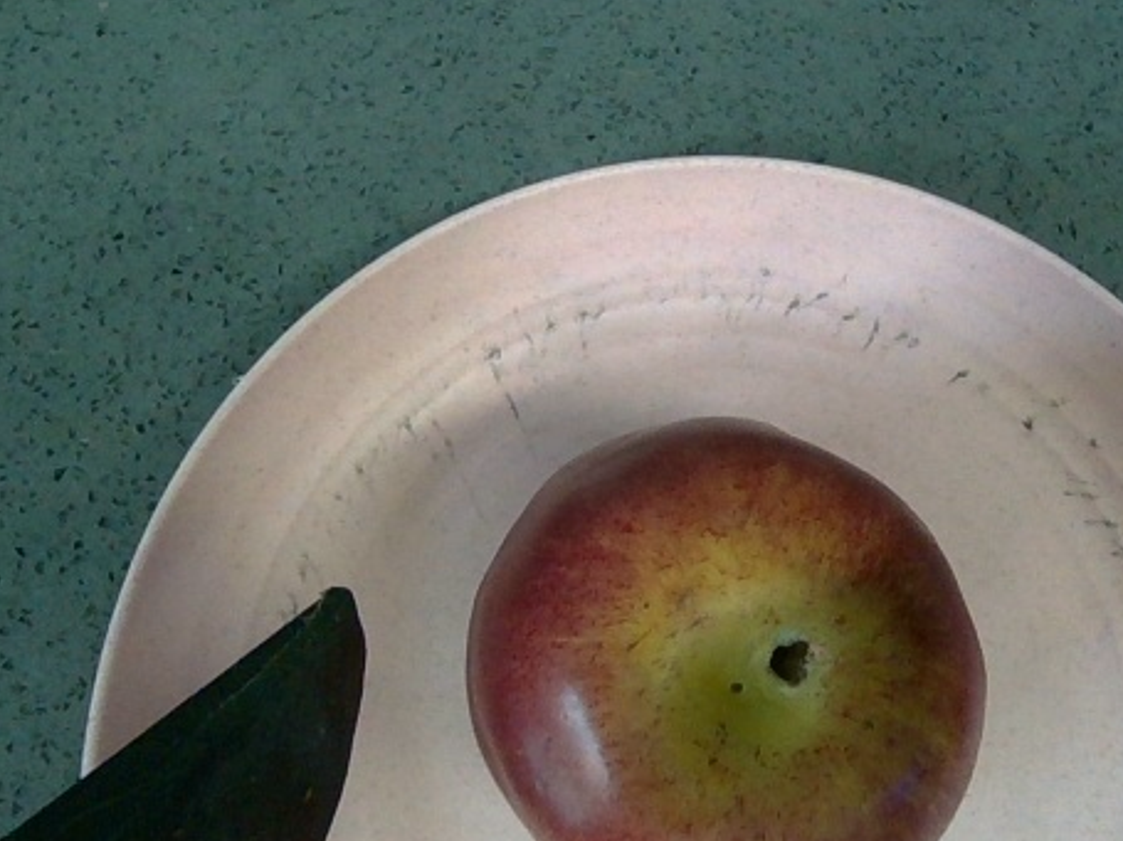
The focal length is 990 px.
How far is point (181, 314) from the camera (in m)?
0.22
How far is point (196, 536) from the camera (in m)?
0.18
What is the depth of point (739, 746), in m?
0.12
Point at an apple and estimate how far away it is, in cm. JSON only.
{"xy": [729, 669], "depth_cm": 12.4}
